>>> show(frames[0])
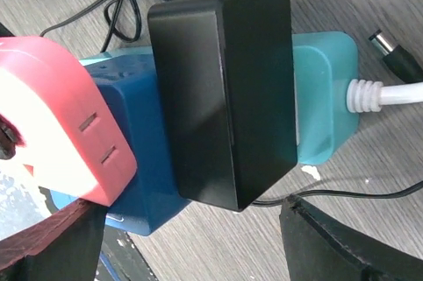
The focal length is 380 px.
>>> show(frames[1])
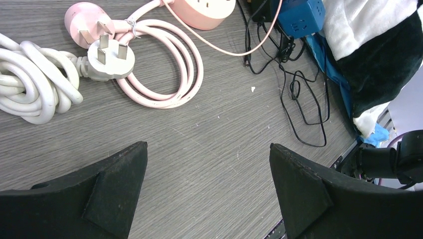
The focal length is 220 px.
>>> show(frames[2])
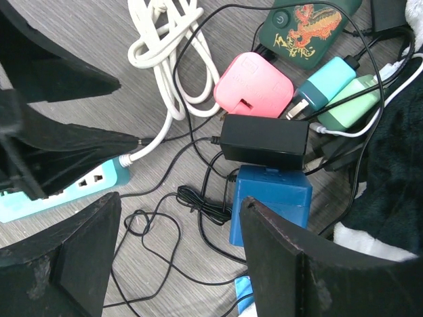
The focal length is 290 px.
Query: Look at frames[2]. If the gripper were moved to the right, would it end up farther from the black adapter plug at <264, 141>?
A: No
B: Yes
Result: A
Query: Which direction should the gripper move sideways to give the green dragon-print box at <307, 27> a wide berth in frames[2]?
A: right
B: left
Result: B
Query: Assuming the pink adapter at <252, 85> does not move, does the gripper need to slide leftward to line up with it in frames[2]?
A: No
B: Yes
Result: A
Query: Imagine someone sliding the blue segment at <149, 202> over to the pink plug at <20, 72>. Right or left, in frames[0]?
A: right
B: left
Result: B
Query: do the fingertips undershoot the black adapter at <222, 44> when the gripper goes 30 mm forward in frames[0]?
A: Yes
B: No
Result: B
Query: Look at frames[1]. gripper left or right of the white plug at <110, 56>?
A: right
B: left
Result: A
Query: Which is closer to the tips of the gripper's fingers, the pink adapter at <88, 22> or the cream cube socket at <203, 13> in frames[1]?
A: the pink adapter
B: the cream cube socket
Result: A
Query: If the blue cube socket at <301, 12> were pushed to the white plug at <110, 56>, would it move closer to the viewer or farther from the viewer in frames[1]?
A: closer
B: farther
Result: A
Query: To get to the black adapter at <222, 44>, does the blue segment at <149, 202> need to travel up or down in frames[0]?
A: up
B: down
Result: A
